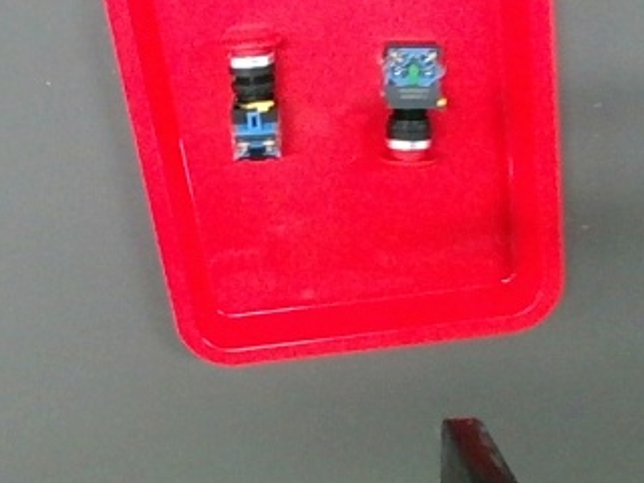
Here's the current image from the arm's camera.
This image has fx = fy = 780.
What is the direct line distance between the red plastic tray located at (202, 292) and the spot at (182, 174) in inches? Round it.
3 in

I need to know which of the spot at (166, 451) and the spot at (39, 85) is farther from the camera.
the spot at (166, 451)

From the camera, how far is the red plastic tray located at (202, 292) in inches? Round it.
22 in

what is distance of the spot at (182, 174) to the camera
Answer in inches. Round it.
21 in

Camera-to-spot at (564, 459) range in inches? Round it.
25 in

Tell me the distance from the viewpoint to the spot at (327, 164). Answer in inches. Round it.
21 in

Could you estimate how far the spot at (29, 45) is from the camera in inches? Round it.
19 in

